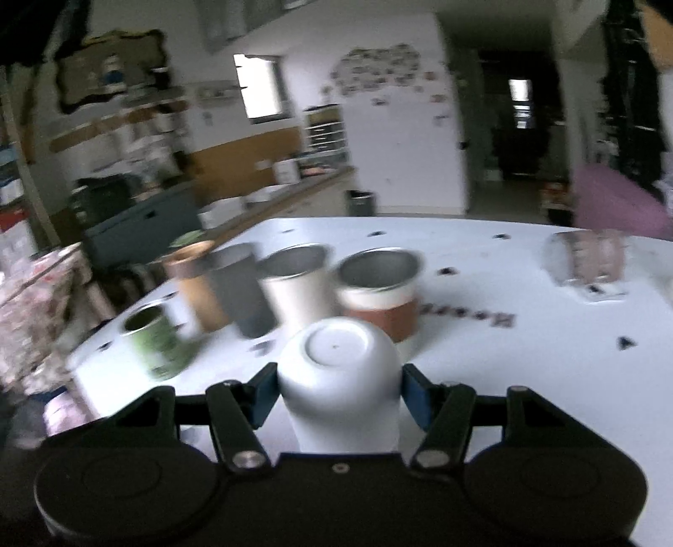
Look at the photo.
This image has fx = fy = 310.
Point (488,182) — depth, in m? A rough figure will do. 3.5
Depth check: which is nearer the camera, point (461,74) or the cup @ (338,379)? cup @ (338,379)
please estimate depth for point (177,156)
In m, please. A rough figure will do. 1.9
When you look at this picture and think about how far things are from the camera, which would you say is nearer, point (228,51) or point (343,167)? point (228,51)
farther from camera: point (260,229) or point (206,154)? point (206,154)
